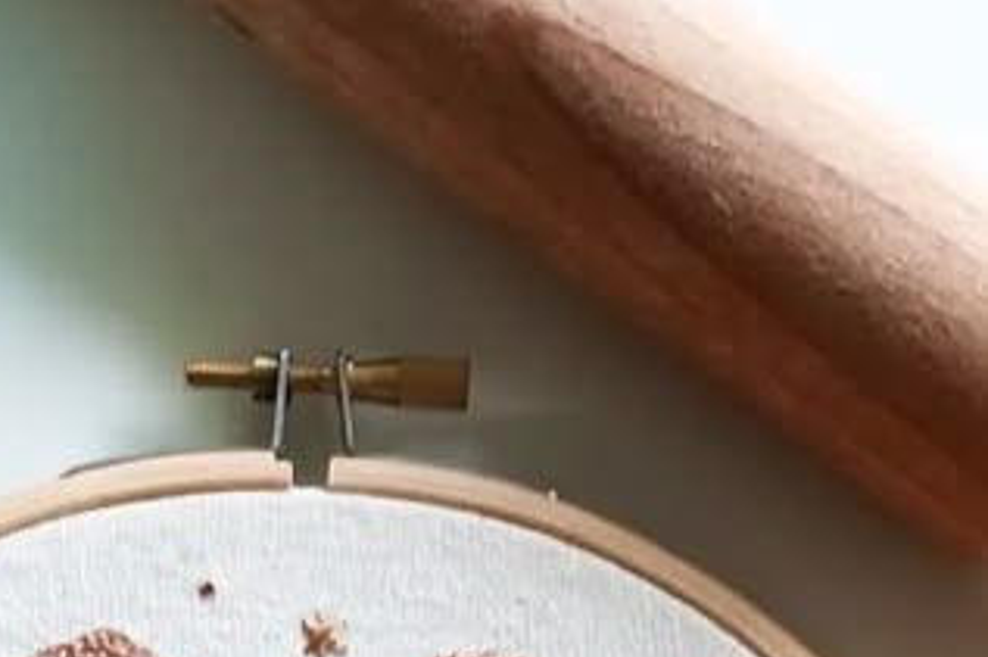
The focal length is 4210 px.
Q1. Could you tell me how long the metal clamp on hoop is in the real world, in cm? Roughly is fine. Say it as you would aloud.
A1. three centimetres

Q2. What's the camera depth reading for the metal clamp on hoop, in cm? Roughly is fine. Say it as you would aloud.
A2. forty-eight centimetres

